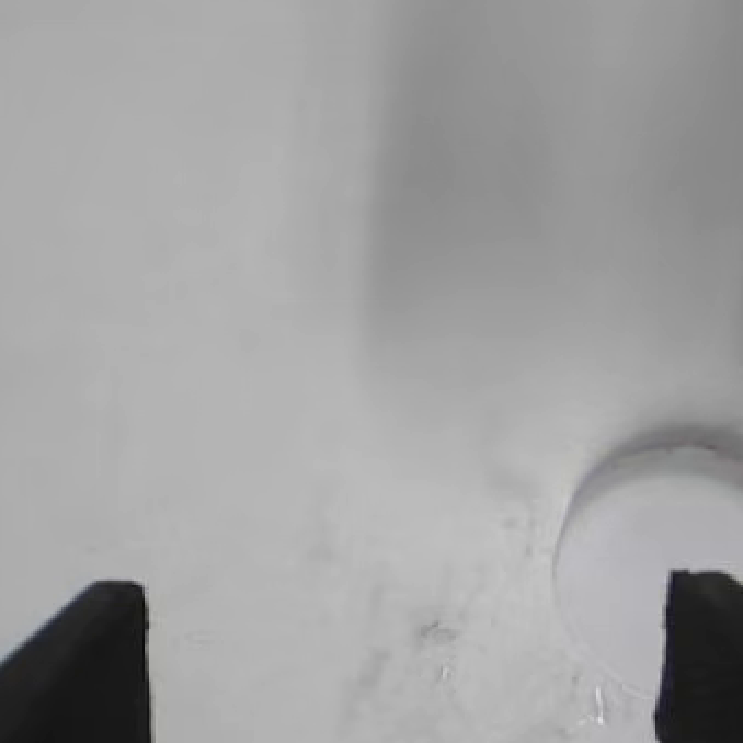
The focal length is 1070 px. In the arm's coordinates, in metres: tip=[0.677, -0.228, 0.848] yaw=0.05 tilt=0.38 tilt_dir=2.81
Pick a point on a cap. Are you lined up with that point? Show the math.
Cap: pixel (684, 538)
Where the gripper would land: (536, 474)
Error right in the image ≈ 0.026 m
Error up in the image ≈ -0.008 m
Image right, in the arm's axes = (cos(yaw), sin(yaw)) = (cos(0.05), sin(0.05)) = (0.999, 0.050)
Image up, in the arm's axes = (-sin(yaw), cos(yaw)) = (-0.050, 0.999)
Move = error right × image right + error up × image up = 0.026 × (0.999, 0.050) + (-0.008) × (-0.050, 0.999) = (0.026, -0.007) m
Goal = tip + move = (0.677, -0.228) + (0.026, -0.007) = (0.703, -0.235) m
Length of the move = √(0.026² + (-0.007)²) = 0.027 m
Lined up (within 0.02 m)? 0.027 ≥ 0.02, so no
